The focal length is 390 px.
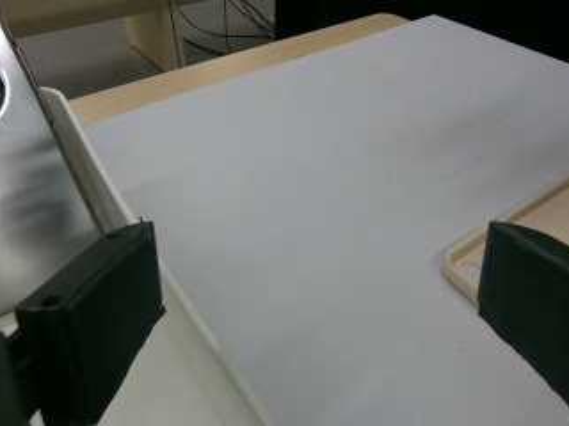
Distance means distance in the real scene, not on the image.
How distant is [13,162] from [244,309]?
0.522 feet

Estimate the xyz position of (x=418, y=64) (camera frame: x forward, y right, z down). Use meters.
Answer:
(0.483, 0.169, -0.187)

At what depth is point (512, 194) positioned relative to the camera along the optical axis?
0.317 metres

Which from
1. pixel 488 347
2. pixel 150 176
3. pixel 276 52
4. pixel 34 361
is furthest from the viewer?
pixel 276 52

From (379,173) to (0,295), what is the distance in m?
0.282

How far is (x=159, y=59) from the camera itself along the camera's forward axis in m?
1.845

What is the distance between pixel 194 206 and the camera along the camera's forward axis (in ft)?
0.969

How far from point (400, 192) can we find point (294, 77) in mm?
216

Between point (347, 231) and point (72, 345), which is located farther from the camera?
point (347, 231)

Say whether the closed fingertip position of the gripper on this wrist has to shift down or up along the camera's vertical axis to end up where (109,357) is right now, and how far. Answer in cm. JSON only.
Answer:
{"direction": "down", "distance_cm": 2.0}

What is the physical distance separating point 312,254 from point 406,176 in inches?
4.81

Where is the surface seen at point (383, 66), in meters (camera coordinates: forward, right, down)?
(0.479, 0.123, -0.183)

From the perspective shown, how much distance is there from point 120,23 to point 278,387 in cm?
261.8

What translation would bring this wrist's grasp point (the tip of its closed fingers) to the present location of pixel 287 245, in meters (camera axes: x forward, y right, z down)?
(0.158, -0.009, 0.015)

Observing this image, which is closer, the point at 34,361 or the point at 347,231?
the point at 34,361

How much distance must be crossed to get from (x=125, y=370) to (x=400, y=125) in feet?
1.190

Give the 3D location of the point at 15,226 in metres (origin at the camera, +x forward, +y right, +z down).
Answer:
(0.226, -0.157, 0.008)

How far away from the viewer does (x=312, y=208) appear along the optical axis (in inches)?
11.73

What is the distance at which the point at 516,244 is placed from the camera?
0.272 ft

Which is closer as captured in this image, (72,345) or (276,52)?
(72,345)

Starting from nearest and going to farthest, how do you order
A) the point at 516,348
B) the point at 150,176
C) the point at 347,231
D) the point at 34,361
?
the point at 34,361 < the point at 516,348 < the point at 347,231 < the point at 150,176

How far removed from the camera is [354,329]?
8.94 inches

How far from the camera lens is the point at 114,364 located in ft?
0.244

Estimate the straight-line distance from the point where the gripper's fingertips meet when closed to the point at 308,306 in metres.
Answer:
0.133

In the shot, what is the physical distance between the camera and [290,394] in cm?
19.9

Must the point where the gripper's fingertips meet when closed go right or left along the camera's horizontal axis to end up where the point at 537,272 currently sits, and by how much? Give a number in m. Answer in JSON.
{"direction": "right", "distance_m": 0.041}

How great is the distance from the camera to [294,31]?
61.70 inches
